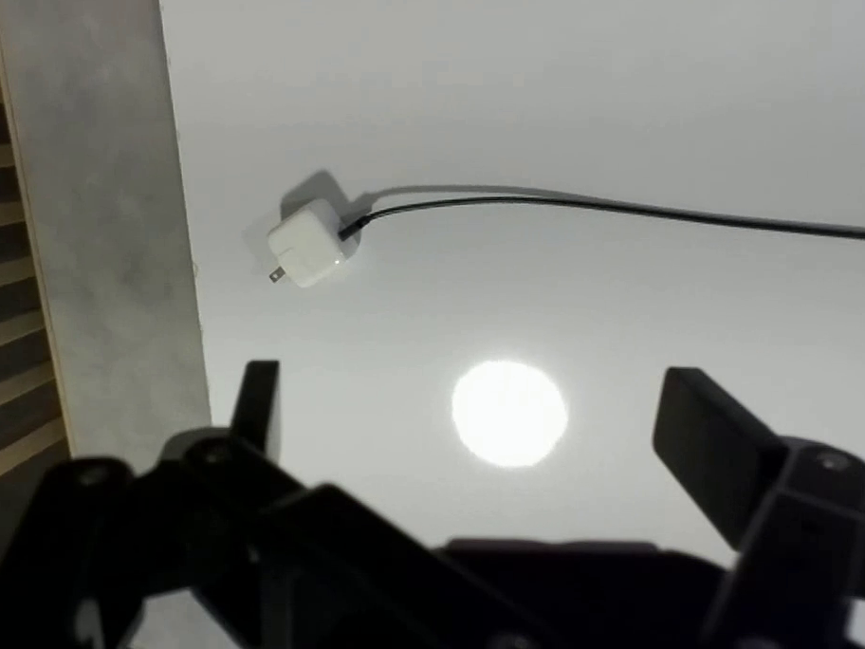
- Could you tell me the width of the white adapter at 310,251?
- The estimated width of the white adapter at 310,251 is 1.8 in.
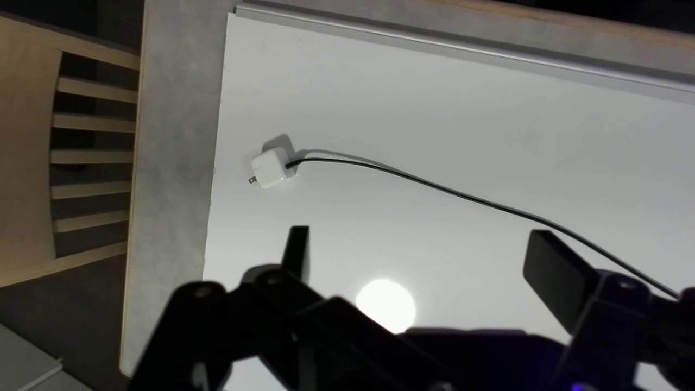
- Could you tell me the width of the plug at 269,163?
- The estimated width of the plug at 269,163 is 2.1 in.
